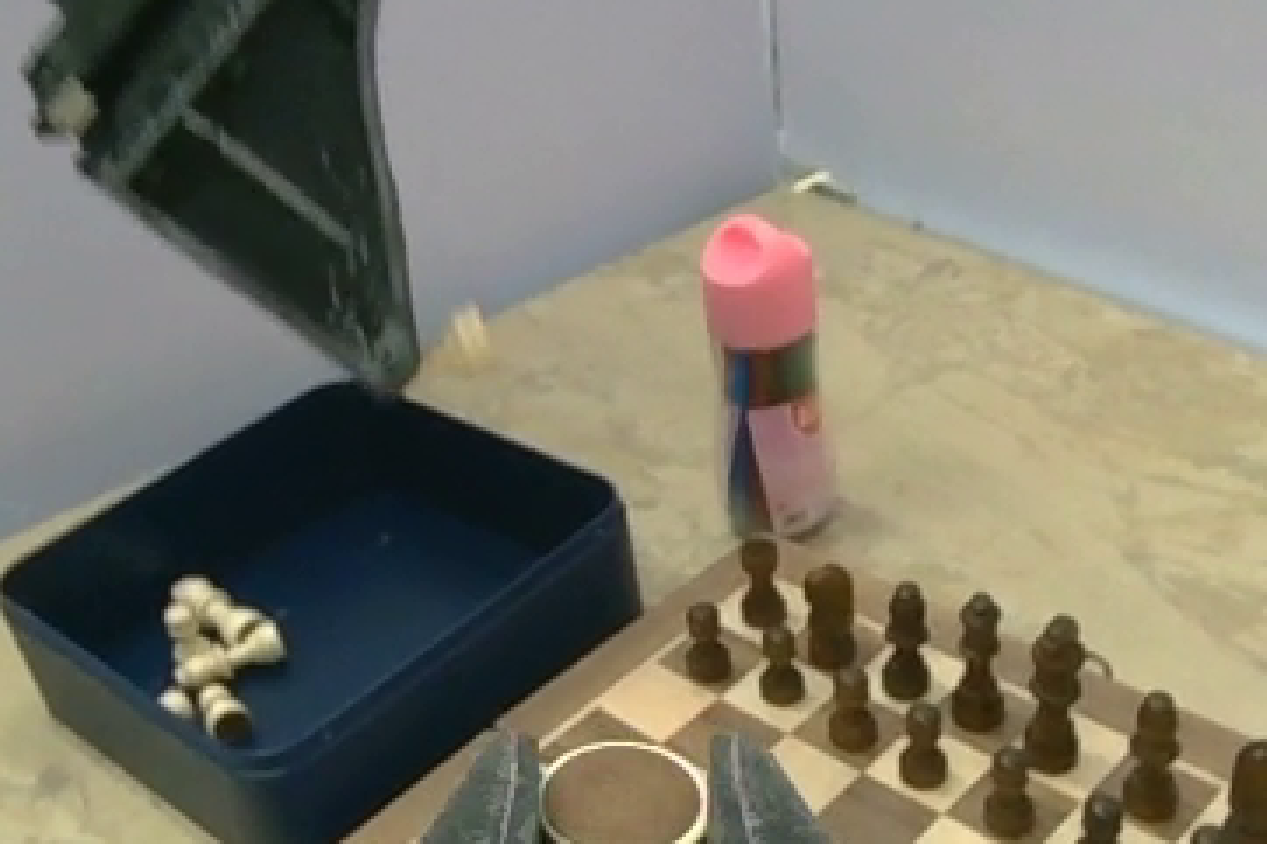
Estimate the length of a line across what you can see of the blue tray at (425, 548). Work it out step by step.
Physical size ≈ 19.8 cm
Edge pixels: (106, 756), (516, 445)
Size in the image = √((516 − 106)² + (756 − 445)²) = 515 px
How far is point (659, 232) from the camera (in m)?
0.91
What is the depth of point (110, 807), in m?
0.56
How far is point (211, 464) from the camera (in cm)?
62.9
